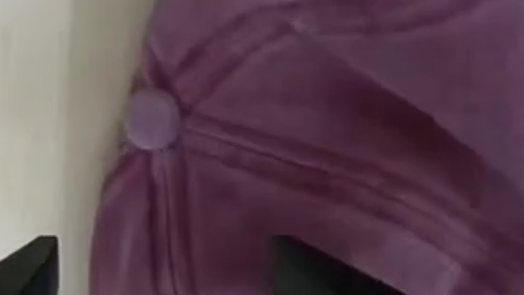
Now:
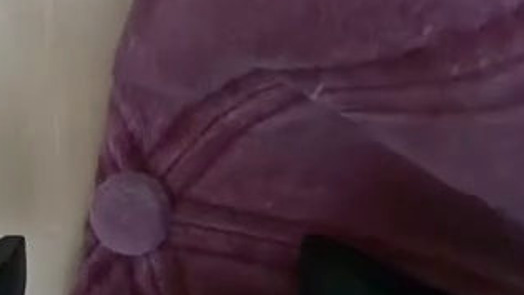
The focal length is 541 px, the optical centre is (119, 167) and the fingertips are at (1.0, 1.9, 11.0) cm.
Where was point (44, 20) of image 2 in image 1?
out of view
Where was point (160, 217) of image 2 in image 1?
[173, 123]
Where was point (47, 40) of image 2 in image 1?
out of view
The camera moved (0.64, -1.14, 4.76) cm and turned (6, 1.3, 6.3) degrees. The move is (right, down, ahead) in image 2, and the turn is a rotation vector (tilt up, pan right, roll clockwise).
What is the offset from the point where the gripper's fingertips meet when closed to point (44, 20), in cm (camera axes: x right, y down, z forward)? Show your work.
Match in image 1: out of view, so can't triangulate
Estimated depth ≈ 10.6 cm
Right of the camera = (x − centre x) × depth / focal length = (44 − 119) × 10.6 / 541 = -1.5 cm
Down from the camera = (y − centre y) × depth / focal length = (20 − 167) × 10.6 / 541 = -2.9 cm
Offset = (right, down, depth) − fingertips = (-1.5, -2.9, 10.6) − (1.0, 1.9, 11.0) = (-2.5, -4.8, -0.4) cm
Is that point where the fingertips would close? no
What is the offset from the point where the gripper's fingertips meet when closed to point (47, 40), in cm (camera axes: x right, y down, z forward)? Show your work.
Match in image 1: out of view, so can't triangulate
Estimated depth ≈ 10.7 cm
Right of the camera = (x − centre x) × depth / focal length = (47 − 119) × 10.7 / 541 = -1.4 cm
Down from the camera = (y − centre y) × depth / focal length = (40 − 167) × 10.7 / 541 = -2.5 cm
Offset = (right, down, depth) − fingertips = (-1.4, -2.5, 10.7) − (1.0, 1.9, 11.0) = (-2.4, -4.4, -0.3) cm
Is that point where the fingertips would close? no
